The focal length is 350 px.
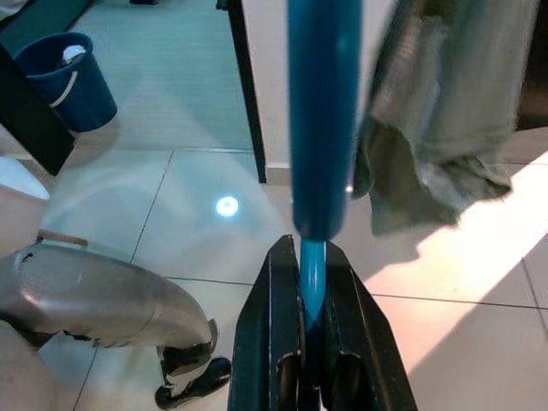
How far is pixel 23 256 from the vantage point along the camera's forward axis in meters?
0.314

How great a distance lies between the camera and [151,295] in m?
0.401

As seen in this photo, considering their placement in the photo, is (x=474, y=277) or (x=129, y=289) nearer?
(x=129, y=289)

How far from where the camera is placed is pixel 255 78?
0.798 meters

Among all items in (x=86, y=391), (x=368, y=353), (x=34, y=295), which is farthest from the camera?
(x=86, y=391)

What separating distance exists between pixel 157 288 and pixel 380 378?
39.4 centimetres

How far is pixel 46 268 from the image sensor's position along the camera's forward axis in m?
0.321

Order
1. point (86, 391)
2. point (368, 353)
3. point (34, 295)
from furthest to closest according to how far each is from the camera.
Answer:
1. point (86, 391)
2. point (34, 295)
3. point (368, 353)

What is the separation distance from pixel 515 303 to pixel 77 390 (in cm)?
106.9

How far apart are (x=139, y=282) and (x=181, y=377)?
0.918 ft

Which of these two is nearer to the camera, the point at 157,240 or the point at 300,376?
the point at 300,376

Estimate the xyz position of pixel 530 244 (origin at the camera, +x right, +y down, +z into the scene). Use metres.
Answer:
(0.689, 0.116, 0.937)

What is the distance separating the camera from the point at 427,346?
0.810 meters

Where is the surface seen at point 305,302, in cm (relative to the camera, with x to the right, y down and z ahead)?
(0.7, 2.2, 7.6)

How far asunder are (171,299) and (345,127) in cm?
41.9

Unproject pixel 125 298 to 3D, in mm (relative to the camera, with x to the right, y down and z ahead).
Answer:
(-159, 103, 369)

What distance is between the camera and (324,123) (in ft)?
0.211

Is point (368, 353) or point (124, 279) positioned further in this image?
point (124, 279)

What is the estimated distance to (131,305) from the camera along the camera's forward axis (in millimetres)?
374

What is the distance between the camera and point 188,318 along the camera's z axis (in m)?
0.469

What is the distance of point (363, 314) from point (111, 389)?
3.063 ft

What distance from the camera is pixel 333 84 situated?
0.061m

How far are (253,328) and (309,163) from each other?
3.4cm
